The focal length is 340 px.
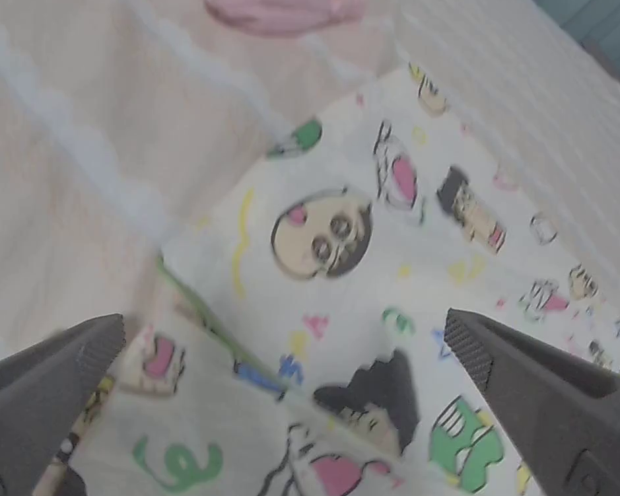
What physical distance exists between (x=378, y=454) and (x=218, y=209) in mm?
120

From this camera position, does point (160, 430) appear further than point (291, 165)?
No

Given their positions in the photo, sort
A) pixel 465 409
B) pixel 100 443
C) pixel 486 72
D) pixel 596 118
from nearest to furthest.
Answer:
1. pixel 100 443
2. pixel 465 409
3. pixel 486 72
4. pixel 596 118

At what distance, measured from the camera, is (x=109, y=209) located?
4.56 inches

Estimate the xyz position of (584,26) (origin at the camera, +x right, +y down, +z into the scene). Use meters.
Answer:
(1.196, -0.832, 1.012)

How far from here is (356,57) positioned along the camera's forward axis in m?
0.21

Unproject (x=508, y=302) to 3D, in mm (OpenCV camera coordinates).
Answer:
(120, 38, 200)

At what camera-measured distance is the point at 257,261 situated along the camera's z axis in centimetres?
13.3

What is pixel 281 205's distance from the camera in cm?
14.2

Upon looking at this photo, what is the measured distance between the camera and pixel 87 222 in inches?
4.37

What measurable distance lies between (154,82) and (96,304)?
0.10 m

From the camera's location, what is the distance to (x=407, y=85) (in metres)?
0.21

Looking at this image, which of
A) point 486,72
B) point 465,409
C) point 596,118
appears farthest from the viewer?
point 596,118

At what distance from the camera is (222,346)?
12.2cm

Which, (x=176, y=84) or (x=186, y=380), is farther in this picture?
(x=176, y=84)

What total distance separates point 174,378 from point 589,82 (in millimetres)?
991

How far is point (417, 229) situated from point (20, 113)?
0.641 feet

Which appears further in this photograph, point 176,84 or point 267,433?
point 176,84

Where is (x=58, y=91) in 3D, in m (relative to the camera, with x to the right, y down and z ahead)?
(-0.109, -0.061, 0.113)

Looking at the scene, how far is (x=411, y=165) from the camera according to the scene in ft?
0.64

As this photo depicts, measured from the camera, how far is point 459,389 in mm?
167

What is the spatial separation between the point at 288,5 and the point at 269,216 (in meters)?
0.14

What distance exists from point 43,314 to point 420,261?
164 mm
